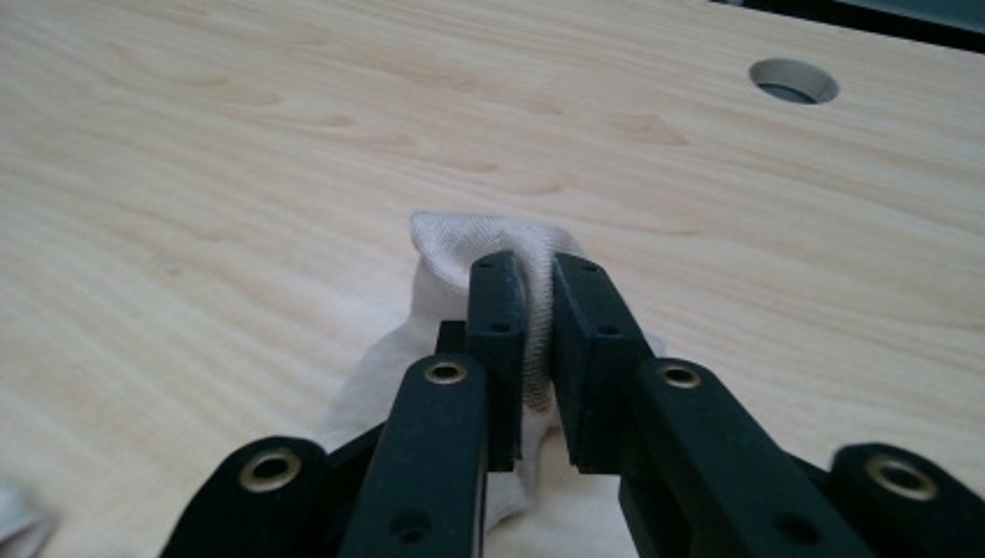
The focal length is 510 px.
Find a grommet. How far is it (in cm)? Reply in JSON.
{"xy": [795, 77], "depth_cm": 30.4}
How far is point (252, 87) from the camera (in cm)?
28.7
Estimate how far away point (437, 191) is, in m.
0.232
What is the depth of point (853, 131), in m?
0.263
